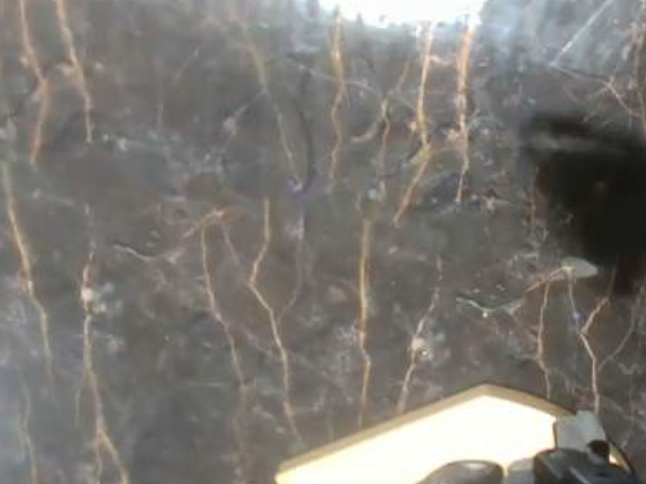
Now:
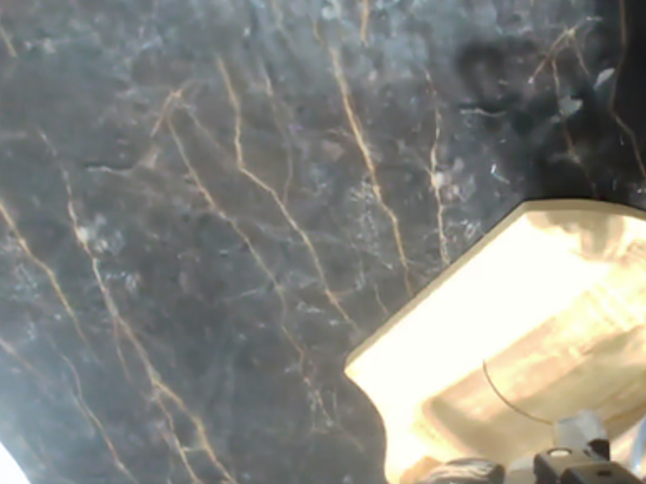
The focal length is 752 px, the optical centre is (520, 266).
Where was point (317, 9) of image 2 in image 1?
[365, 188]
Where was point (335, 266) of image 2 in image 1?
[300, 386]
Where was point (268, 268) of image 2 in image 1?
[241, 370]
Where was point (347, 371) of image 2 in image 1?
[278, 477]
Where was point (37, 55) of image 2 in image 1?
[109, 147]
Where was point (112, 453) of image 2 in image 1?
[33, 479]
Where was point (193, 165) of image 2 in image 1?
[209, 271]
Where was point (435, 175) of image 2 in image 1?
[417, 339]
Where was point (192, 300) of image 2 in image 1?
[162, 375]
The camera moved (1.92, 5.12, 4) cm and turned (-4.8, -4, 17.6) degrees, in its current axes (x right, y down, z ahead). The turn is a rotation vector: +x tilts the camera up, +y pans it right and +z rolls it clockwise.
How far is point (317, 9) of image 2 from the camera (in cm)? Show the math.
Match in image 1: (365, 188)
Lens distortion: small
With the camera's turn undone = (365, 188) rotated by (4.8, 4, -17.6) degrees = (391, 169)
Parallax in y = 169 − 9 = 160 px
Pixels from centre = 169 − 266 = -97 px
Depth = (focal length × move down − pixels from centre × move ahead) ÷ parallax = (752 × 5.12 − (-97) × 4) ÷ 160 = (3850.24 − (-388)) ÷ 160 = 4238.24 ÷ 160 = 26.5 cm
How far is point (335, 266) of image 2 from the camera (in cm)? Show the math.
Match in image 1: (300, 386)
Lens distortion: small
With the camera's turn undone = (300, 386) rotated by (4.8, 4, -17.6) degrees = (393, 373)
Parallax in y = 373 − 266 = 107 px
Pixels from centre = 373 − 266 = 107 px
Depth = (focal length × move down − pixels from centre × move ahead) ÷ parallax = (752 × 5.12 − 107 × 4) ÷ 107 = (3850.24 − 428) ÷ 107 = 3422.24 ÷ 107 = 32.0 cm
